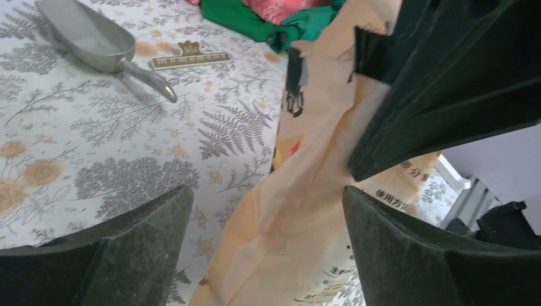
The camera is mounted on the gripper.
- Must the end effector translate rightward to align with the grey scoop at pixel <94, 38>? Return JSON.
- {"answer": false}
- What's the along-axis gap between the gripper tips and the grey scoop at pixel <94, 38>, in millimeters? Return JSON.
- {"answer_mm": 306}
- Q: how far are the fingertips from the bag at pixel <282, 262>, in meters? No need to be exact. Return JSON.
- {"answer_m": 0.05}
